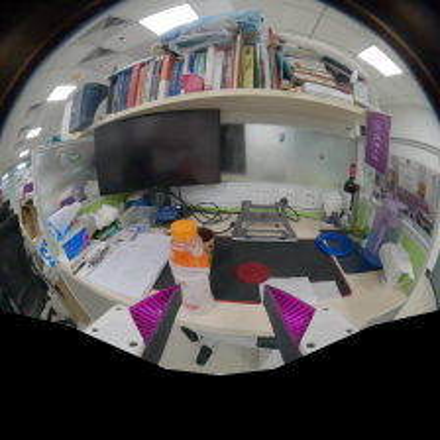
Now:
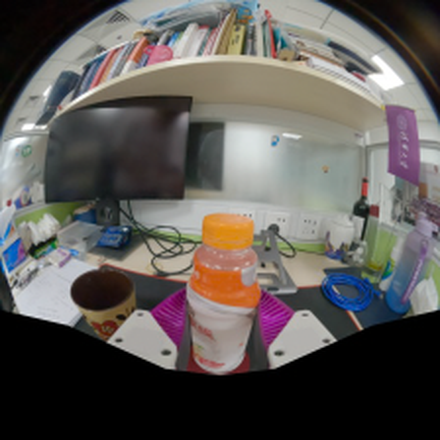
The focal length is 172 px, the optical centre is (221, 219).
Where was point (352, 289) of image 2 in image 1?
[338, 243]
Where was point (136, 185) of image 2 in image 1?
[185, 175]
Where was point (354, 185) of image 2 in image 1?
[346, 167]
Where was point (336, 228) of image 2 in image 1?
[328, 201]
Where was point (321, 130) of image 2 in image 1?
[318, 126]
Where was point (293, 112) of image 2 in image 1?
[295, 114]
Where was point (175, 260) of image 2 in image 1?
[218, 225]
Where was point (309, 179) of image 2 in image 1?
[309, 164]
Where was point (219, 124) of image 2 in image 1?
[240, 125]
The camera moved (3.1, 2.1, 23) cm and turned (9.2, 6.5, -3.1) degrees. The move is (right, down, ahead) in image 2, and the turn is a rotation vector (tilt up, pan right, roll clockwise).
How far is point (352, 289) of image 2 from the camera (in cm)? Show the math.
Match in image 1: (338, 243)
Lens distortion: too large to triangulate
Estimated depth ≈ 30.2 cm
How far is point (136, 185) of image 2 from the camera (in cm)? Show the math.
Match in image 1: (185, 175)
Lens distortion: too large to triangulate
Estimated depth ≈ 45.5 cm
